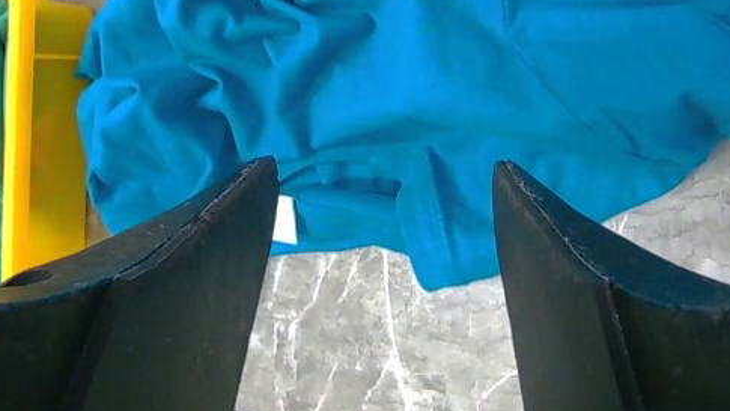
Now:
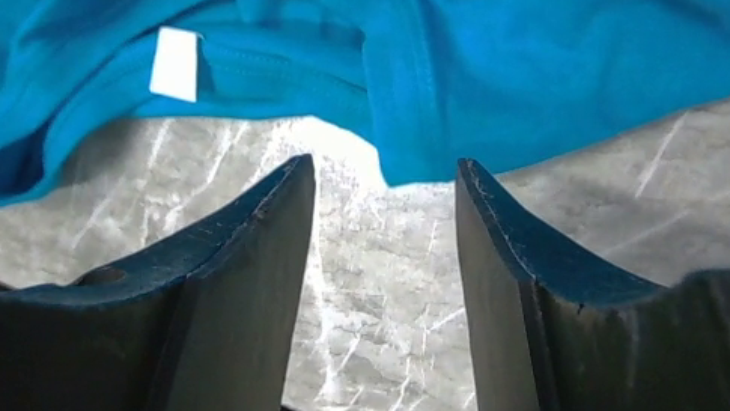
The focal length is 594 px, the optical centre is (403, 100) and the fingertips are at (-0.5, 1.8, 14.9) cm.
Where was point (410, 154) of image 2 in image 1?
[433, 267]
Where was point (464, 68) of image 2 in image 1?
[465, 202]
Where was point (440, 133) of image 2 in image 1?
[450, 252]
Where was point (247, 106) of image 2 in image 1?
[332, 242]
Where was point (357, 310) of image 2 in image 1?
[427, 389]
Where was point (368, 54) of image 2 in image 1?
[399, 202]
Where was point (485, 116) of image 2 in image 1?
[480, 236]
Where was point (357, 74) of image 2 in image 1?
[395, 217]
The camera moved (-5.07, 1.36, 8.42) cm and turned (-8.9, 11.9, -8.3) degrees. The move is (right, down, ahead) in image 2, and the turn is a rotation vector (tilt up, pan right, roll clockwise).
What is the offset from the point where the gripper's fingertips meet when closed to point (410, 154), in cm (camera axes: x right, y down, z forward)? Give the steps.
Same point in image 1: (433, 267)
Lens distortion: small
Corrected for the turn = (433, 267) rotated by (8.9, -11.9, 8.3) degrees = (292, 166)
Shift in x = 292 − 410 = -118 px
Pixels from centre = 292 − 403 = -111 px
Depth = (focal length × move right − pixels from centre × move ahead) / shift = (594 × (-5.07) − (-111) × 8.42) / (-118) = (-3011.58 − (-934.62)) / (-118) = -2076.96 / (-118) = 17.6 cm
Right of the camera = (x − centre x) × depth / focal length = (410 − 403) × 17.6 / 594 = 0.2 cm
Down from the camera = (y − centre y) × depth / focal length = (154 − 100) × 17.6 / 594 = 1.6 cm
From the fingertips = (right, down, depth) − fingertips = (0.2, 1.6, 17.6) − (-0.5, 1.8, 14.9) = (0.7, -0.2, 2.7) cm
Between the fingers? no
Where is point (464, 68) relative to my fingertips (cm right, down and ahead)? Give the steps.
Same point in image 1: (465, 202)
Lens distortion: small
Corrected for the turn = (465, 202) rotated by (8.9, -11.9, 8.3) degrees = (333, 108)
Shift in x = 333 − 464 = -131 px
Pixels from centre = 333 − 403 = -70 px
Depth = (focal length × move right − pixels from centre × move ahead) / shift = (594 × (-5.07) − (-70) × 8.42) / (-131) = (-3011.58 − (-589.4)) / (-131) = -2422.18 / (-131) = 18.5 cm
Right of the camera = (x − centre x) × depth / focal length = (464 − 403) × 18.5 / 594 = 1.9 cm
Down from the camera = (y − centre y) × depth / focal length = (68 − 100) × 18.5 / 594 = -1.0 cm
From the fingertips = (right, down, depth) − fingertips = (1.9, -1.0, 18.5) − (-0.5, 1.8, 14.9) = (2.4, -2.8, 3.6) cm
Between the fingers? no
